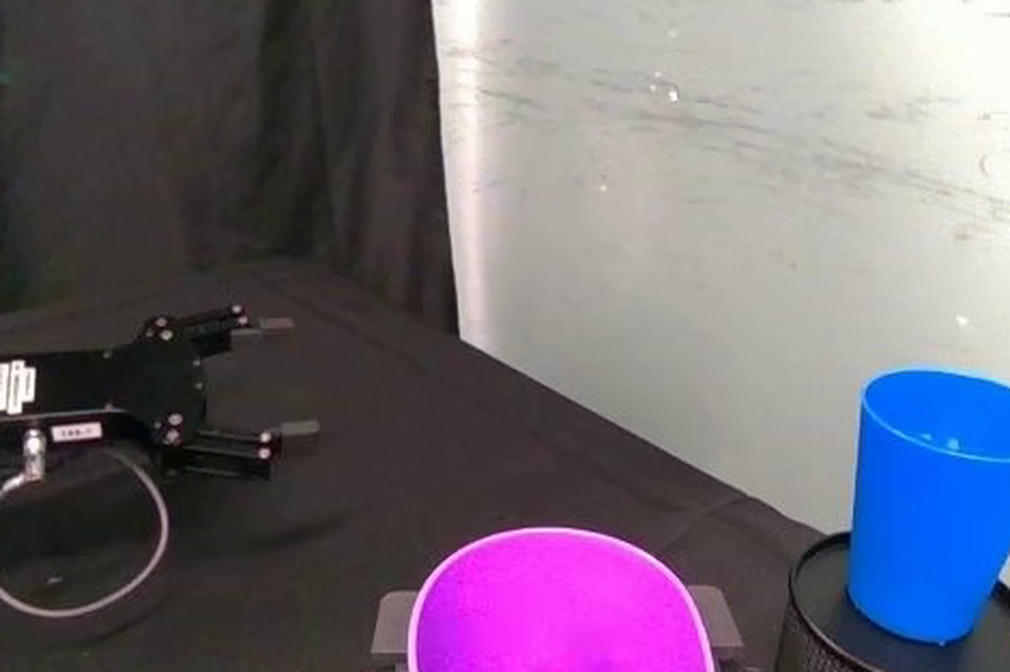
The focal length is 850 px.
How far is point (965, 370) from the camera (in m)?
0.700
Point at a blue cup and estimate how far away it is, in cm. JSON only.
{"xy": [957, 460], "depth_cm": 25.6}
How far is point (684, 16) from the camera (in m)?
0.815
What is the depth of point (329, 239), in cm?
105.2
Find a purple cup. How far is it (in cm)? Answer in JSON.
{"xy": [561, 653], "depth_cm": 16.7}
